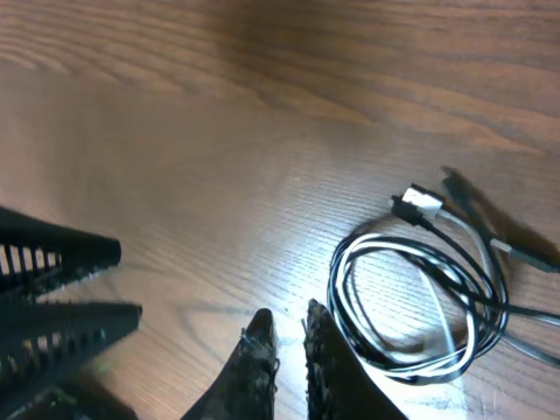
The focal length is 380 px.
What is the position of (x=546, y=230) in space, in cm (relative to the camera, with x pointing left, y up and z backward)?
(-17.1, -1.3, -24.0)

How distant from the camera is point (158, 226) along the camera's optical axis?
1.276ft

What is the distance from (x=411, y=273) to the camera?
0.924 ft

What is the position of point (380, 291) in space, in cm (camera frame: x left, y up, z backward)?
(-7.9, -6.3, -29.4)

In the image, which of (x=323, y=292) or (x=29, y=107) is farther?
(x=29, y=107)

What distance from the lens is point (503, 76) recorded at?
0.238 meters

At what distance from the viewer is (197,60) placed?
33.9cm

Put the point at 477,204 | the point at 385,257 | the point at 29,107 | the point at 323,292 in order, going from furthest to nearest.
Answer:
1. the point at 29,107
2. the point at 323,292
3. the point at 385,257
4. the point at 477,204

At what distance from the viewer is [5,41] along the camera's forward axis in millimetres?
460

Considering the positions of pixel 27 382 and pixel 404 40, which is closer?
pixel 27 382

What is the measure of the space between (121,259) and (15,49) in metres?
0.290

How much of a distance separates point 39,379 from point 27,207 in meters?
0.419

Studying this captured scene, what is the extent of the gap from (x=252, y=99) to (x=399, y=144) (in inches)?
5.04

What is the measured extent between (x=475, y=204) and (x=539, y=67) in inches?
3.63

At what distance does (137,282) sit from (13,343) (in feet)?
0.977

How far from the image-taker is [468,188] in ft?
0.842

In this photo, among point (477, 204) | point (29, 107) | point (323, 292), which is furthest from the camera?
point (29, 107)

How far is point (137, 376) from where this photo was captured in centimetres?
43.9

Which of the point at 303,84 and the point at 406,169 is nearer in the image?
the point at 406,169

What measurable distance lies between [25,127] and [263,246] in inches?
13.95

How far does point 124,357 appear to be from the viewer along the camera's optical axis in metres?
0.444

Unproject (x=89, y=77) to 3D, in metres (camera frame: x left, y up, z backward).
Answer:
(0.204, 0.142, -0.403)

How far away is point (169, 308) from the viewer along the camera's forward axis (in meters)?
0.399
